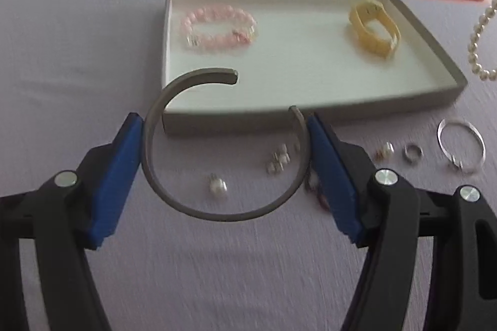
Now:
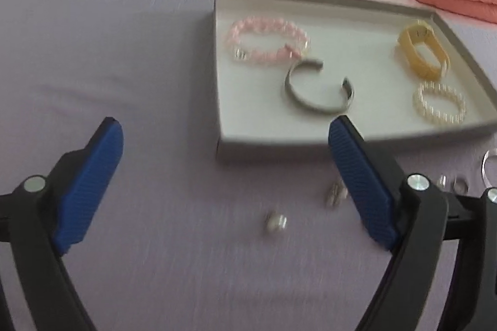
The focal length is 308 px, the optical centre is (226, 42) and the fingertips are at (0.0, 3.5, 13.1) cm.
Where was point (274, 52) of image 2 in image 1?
[223, 38]
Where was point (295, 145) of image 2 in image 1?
[236, 114]
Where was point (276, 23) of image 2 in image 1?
[226, 11]
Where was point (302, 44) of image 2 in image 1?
[248, 28]
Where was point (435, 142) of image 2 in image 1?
[385, 111]
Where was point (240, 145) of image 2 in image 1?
[179, 116]
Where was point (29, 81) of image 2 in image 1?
[9, 80]
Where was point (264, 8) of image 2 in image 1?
out of view
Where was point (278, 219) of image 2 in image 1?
[219, 182]
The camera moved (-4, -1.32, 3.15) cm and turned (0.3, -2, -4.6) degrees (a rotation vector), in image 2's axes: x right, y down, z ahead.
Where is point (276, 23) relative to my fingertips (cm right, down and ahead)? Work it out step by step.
In image 1: (226, 11)
Lens distortion: small
Without the rotation = (226, 11) rotated by (-0.3, 2, 4.6) degrees = (239, 13)
Disparity in x = 239 − 276 = -37 px
Pixels from centre = 239 − 226 = 13 px
Depth = (focal length × move right − pixels from centre × move ahead) / disparity = (308 × (-4) − 13 × 3.15) / (-37) = (-1232 − 40.95) / (-37) = -1272.95 / (-37) = 34.4 cm
Right of the camera = (x − centre x) × depth / focal length = (276 − 226) × 34.4 / 308 = 5.6 cm
Down from the camera = (y − centre y) × depth / focal length = (23 − 42) × 34.4 / 308 = -2.1 cm
Offset = (right, down, depth) − fingertips = (5.6, -2.1, 34.4) − (0.0, 3.5, 13.1) = (5.6, -5.6, 21.3) cm
Would closing now pinch that exact spot? no
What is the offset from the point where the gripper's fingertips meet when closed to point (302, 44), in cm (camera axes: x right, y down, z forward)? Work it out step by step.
In image 1: (248, 28)
Lens distortion: small
Without the rotation = (248, 28) rotated by (-0.3, 2, 4.6) degrees = (260, 32)
Disparity in x = 260 − 302 = -42 px
Pixels from centre = 260 − 226 = 34 px
Depth = (focal length × move right − pixels from centre × move ahead) / disparity = (308 × (-4) − 34 × 3.15) / (-42) = (-1232 − 107.1) / (-42) = -1339.1 / (-42) = 31.9 cm
Right of the camera = (x − centre x) × depth / focal length = (302 − 226) × 31.9 / 308 = 7.9 cm
Down from the camera = (y − centre y) × depth / focal length = (44 − 42) × 31.9 / 308 = 0.2 cm
Offset = (right, down, depth) − fingertips = (7.9, 0.2, 31.9) − (0.0, 3.5, 13.1) = (7.9, -3.3, 18.8) cm
Would closing now pinch that exact spot? no
